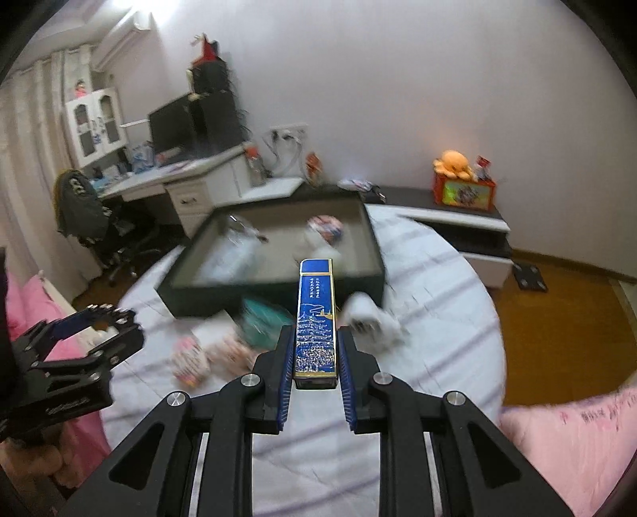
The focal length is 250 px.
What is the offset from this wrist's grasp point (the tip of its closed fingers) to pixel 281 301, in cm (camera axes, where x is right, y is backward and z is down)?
(-3.5, -12.4, -0.7)

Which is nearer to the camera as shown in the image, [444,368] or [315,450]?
[315,450]

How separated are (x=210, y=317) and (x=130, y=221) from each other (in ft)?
5.946

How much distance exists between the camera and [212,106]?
100.1 centimetres

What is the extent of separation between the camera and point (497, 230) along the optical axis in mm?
894

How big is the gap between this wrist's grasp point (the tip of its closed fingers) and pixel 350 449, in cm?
10.8

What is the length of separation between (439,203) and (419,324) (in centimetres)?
107.5

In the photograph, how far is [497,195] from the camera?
1.098m

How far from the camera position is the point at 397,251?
1.103 ft

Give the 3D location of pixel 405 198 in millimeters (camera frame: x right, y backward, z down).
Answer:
(473, -1165, -384)

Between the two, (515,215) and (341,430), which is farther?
(515,215)

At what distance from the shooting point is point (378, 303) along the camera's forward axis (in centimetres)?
25.5

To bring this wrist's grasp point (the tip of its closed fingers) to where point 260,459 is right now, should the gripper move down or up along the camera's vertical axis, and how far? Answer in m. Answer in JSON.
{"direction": "down", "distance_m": 0.114}

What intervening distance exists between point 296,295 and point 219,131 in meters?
1.283

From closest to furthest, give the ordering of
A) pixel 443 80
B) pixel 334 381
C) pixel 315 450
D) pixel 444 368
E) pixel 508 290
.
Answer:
pixel 334 381 → pixel 315 450 → pixel 444 368 → pixel 443 80 → pixel 508 290

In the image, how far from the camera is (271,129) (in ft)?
4.211

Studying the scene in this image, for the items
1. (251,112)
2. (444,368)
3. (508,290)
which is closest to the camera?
(444,368)

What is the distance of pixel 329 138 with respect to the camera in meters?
1.241

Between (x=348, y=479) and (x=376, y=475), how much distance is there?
0.069 feet

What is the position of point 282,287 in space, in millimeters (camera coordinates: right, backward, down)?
(-32, -243, 15)

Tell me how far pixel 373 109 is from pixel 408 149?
0.957ft

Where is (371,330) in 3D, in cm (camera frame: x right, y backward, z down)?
(5.0, -20.7, 5.1)

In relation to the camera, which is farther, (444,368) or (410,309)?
(410,309)

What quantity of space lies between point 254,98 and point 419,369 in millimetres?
1559

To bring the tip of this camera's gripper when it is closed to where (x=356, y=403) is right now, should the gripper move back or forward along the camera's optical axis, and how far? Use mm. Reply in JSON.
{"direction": "back", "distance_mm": 59}

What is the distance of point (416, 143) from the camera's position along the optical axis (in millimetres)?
1109

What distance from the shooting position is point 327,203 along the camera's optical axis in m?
0.417
